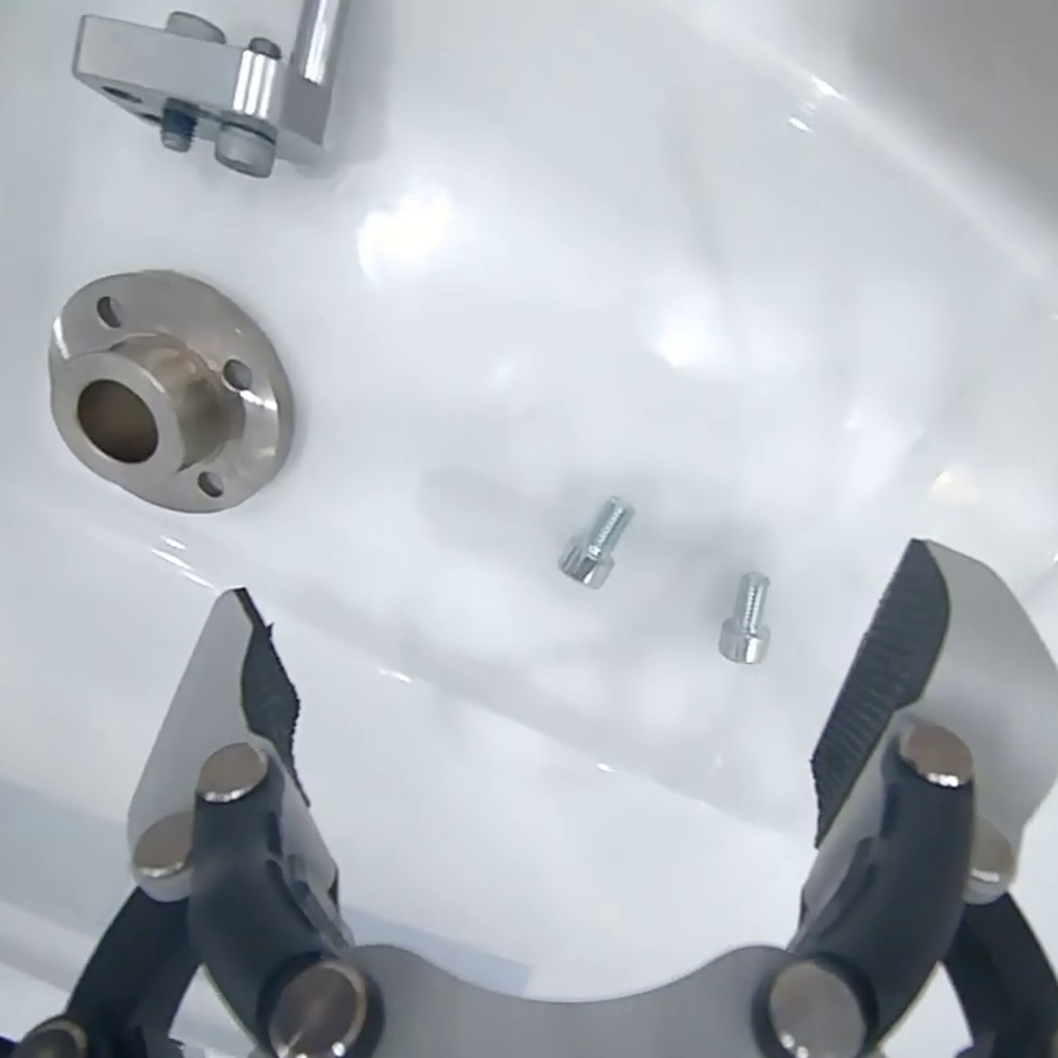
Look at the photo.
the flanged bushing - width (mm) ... 50
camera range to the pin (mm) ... 114
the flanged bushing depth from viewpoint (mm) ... 142
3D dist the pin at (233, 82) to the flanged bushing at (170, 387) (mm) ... 63
